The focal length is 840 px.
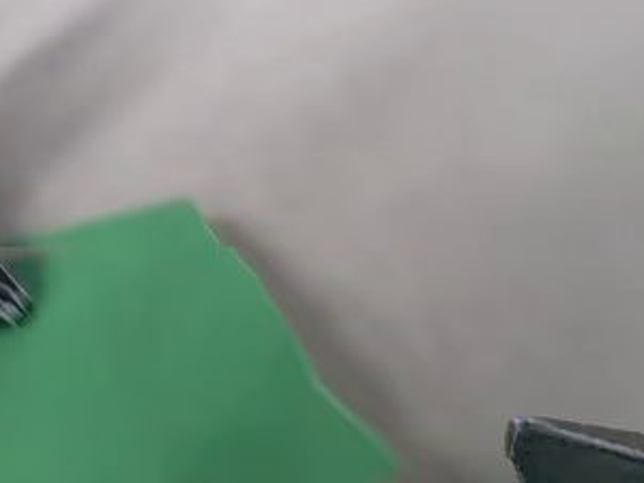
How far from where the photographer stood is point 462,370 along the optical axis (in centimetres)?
12.6

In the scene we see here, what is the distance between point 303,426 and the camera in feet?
0.40

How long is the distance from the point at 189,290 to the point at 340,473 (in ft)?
0.17

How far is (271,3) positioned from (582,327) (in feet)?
0.41

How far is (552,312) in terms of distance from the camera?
0.13m

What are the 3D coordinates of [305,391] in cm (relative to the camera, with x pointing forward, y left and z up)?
(12.5, 0.2, -2.2)

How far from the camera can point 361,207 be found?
0.511ft

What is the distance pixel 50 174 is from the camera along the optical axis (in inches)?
8.01

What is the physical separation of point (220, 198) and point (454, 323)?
0.199 ft

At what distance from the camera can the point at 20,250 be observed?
18.5 centimetres

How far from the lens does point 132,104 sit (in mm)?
210

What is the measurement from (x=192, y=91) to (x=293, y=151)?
0.139 feet

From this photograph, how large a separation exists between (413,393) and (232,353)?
30mm

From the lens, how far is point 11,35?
263 mm

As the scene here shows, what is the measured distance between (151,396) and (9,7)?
19.0 centimetres

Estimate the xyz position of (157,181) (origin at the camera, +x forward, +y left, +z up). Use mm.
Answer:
(184, 36, 13)

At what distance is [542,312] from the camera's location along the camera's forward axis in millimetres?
129

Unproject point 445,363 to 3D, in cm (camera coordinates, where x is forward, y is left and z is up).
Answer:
(12.8, -1.8, -1.8)
